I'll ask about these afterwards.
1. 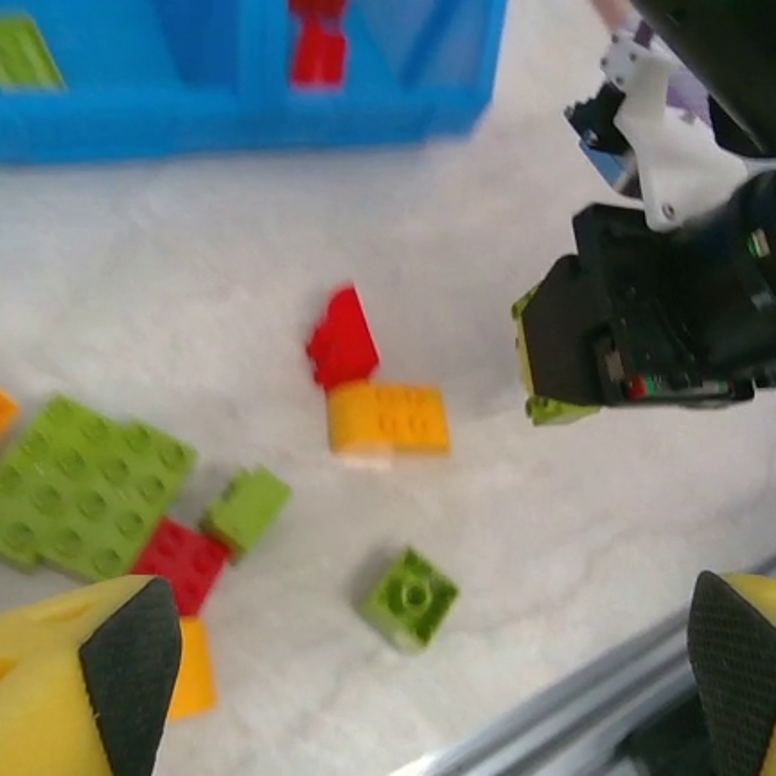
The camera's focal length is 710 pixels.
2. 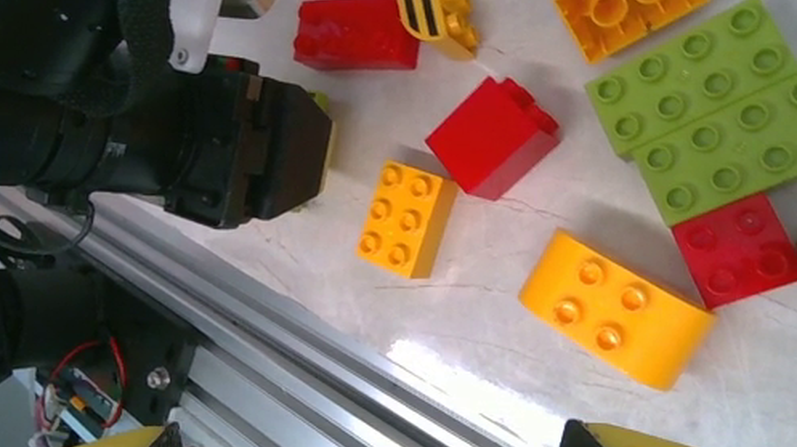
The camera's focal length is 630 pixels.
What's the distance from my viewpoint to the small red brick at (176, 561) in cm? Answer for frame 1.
27.6
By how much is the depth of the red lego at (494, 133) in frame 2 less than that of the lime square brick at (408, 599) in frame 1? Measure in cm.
6.1
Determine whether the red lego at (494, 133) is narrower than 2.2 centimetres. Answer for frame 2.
No
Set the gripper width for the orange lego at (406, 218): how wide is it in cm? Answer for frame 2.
3.5
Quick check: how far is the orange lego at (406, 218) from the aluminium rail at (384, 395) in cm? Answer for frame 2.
9.0
